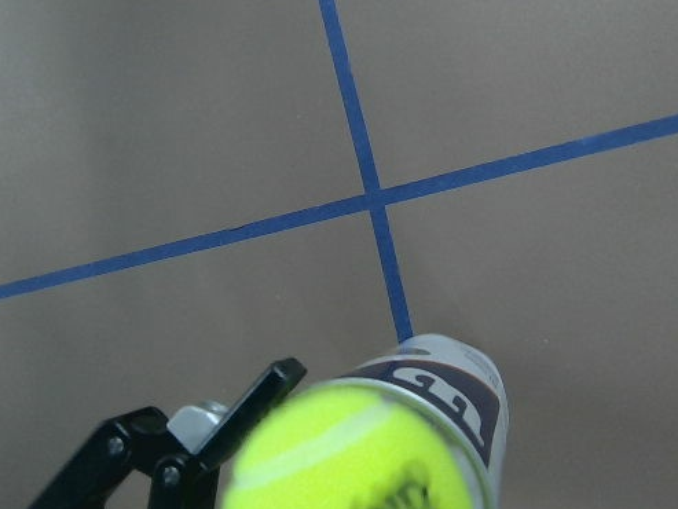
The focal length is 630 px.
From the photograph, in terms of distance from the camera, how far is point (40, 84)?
1.492 ft

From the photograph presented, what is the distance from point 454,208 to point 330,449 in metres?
0.252

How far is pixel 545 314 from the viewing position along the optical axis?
37.1cm

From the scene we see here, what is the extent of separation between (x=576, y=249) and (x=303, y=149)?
0.175 m

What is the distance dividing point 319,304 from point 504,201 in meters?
0.129

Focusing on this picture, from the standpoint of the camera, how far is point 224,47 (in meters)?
0.418

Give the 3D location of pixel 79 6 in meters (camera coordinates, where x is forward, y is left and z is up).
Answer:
(0.446, 0.189, 0.181)

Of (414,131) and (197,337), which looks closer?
(414,131)

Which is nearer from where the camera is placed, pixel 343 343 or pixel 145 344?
pixel 343 343

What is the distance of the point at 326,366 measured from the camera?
1.324 ft

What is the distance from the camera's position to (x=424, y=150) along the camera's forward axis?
0.386m

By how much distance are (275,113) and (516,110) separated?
0.149 meters

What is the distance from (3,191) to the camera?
0.464 metres

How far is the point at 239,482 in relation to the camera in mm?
162

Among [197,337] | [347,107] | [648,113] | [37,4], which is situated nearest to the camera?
[648,113]

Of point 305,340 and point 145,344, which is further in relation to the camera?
point 145,344

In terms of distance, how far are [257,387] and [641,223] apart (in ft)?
0.865

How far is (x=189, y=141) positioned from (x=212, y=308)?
0.115m

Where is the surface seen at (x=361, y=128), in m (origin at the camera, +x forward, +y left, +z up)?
(0.396, -0.014, 0.079)

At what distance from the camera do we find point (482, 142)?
37.8cm

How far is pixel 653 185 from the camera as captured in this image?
1.166ft

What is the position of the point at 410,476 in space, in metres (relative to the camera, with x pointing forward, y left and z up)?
(0.147, -0.016, -0.050)

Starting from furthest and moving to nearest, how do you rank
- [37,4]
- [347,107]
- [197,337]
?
[37,4] → [197,337] → [347,107]
